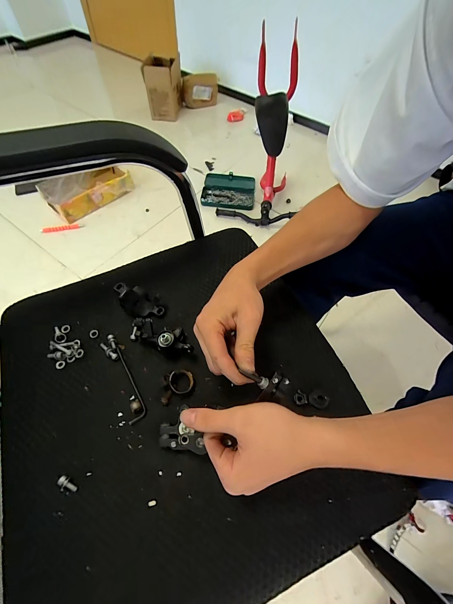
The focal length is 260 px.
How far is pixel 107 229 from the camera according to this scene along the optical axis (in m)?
1.077

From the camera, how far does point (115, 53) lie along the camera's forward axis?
1.870 metres

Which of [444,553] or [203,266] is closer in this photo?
[203,266]

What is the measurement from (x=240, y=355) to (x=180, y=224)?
0.951 m

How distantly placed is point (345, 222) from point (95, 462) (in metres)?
0.435

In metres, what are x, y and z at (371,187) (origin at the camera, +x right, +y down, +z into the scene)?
(0.177, -0.140, 0.316)

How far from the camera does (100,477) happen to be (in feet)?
0.967

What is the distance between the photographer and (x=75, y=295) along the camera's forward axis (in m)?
0.413

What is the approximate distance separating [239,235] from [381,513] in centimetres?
44.0

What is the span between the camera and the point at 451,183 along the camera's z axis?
17.99 inches

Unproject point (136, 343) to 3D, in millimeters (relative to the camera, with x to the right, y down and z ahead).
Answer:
(-131, 61, 376)

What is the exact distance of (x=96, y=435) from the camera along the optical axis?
31.8 cm

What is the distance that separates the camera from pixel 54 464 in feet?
0.995

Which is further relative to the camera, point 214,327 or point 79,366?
point 79,366

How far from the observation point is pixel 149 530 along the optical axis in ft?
0.891

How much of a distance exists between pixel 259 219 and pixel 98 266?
0.687 meters

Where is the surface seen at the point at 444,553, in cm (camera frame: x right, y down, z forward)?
(53.3, 61.5, 63.3)

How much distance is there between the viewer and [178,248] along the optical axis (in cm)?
46.9

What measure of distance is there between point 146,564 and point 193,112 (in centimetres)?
190.6

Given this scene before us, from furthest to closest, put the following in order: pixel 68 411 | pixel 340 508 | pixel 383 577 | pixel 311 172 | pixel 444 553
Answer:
1. pixel 311 172
2. pixel 444 553
3. pixel 68 411
4. pixel 340 508
5. pixel 383 577

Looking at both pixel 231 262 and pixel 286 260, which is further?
pixel 231 262

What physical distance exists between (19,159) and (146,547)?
417mm

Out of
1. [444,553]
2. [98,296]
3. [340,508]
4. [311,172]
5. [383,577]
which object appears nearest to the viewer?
[383,577]
